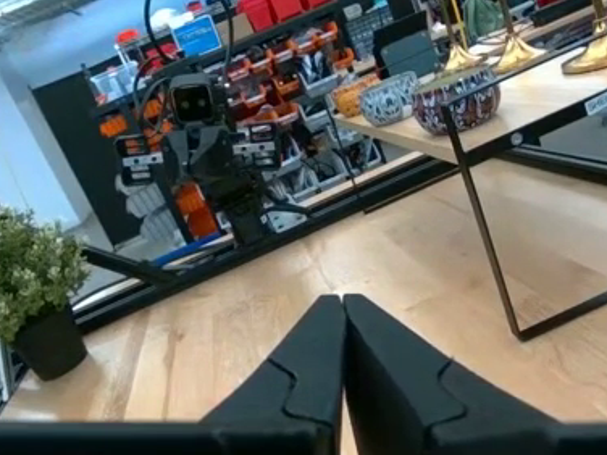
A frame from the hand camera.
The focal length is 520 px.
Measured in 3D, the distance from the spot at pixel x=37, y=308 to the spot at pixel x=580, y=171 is 633 millimeters.
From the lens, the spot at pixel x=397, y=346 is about 79 millimeters away.
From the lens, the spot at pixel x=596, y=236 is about 468 millimeters away.
